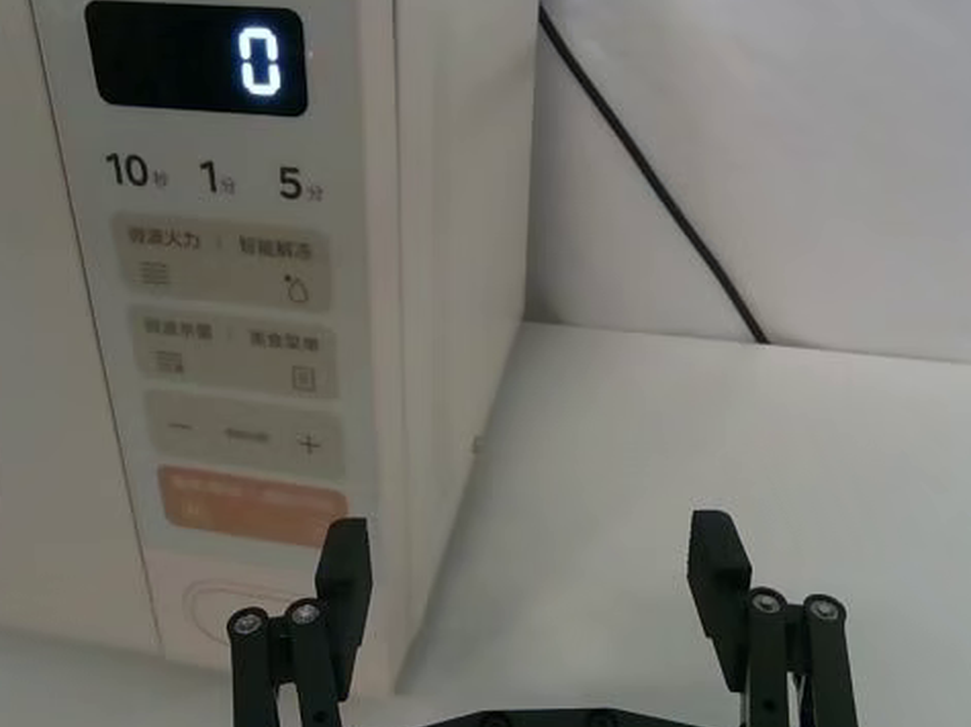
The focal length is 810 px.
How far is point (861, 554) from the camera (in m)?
0.347
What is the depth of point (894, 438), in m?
0.422
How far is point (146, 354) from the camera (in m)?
0.211
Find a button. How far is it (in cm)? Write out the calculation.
Pixel: (199, 429)
Edges: (149, 420), (341, 448)
Size in pixels = √((341 - 149)² + (448 - 420)²) = 194 px
Real size ≈ 5.5 cm
Depth = focal length · real size / size in pixels = 810 · 5.5 / 194 = 23.0 cm
